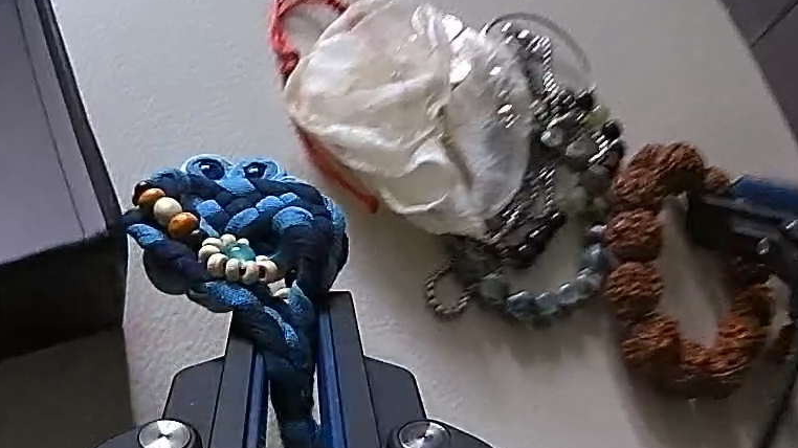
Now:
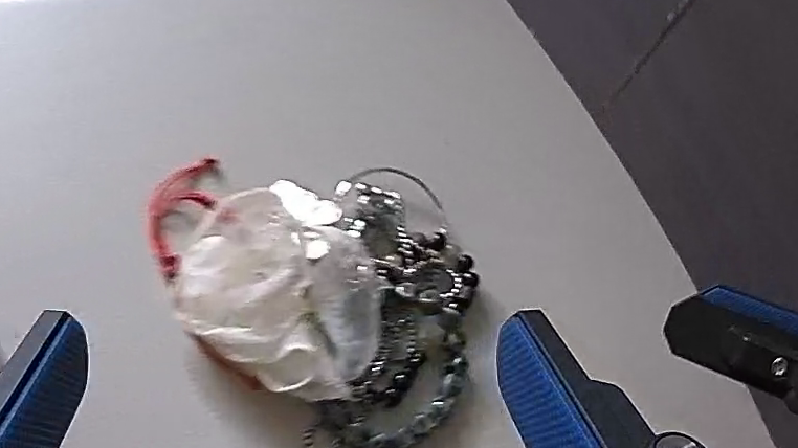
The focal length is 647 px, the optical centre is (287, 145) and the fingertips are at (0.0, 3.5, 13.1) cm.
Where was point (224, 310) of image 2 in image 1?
[347, 110]
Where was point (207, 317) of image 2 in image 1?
[326, 115]
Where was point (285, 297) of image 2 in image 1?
[419, 109]
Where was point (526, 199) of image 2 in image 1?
[674, 87]
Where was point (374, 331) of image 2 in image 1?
[519, 164]
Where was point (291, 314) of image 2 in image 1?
[424, 128]
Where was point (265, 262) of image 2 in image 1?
[400, 68]
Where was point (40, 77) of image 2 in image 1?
out of view
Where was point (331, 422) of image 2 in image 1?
[462, 270]
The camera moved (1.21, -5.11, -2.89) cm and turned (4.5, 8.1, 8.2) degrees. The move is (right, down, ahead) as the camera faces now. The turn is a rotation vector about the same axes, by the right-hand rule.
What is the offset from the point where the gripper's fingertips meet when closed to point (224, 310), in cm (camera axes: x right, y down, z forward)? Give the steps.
Match in image 1: (347, 110)
Lens distortion: small
Corrected for the turn = (347, 110) rotated by (-4.5, -8.1, -8.2) degrees = (254, 159)
Parallax in y = 159 - 310 = -151 px
Pixels from centre = 159 - 145 = 14 px
Depth = (focal length · move down - pixels from centre · move ahead) / parallax = (647 · (-5.11) - 14 · (-2.89)) / (-151) = (-3306.17 - (-40.46)) / (-151) = -3265.71 / (-151) = 21.6 cm
Right of the camera ≈ -2.2 cm
Down from the camera ≈ 5.7 cm
Offset = (right, down, depth) - fingertips = (-2.2, 5.7, 21.6) - (0.0, 3.5, 13.1) = (-2.2, 2.2, 8.5) cm
Is that point where the fingertips would close? no
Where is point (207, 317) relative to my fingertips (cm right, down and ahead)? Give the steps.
Match in image 1: (326, 115)
Lens distortion: small
Corrected for the turn = (326, 115) rotated by (-4.5, -8.1, -8.2) degrees = (234, 167)
Parallax in y = 167 - 317 = -150 px
Pixels from centre = 167 - 145 = 22 px
Depth = (focal length · move down - pixels from centre · move ahead) / parallax = (647 · (-5.11) - 22 · (-2.89)) / (-150) = (-3306.17 - (-63.58)) / (-150) = -3242.59 / (-150) = 21.6 cm
Right of the camera ≈ -2.8 cm
Down from the camera ≈ 6.0 cm
Offset = (right, down, depth) - fingertips = (-2.8, 6.0, 21.6) - (0.0, 3.5, 13.1) = (-2.8, 2.5, 8.5) cm
Is that point where the fingertips would close? no
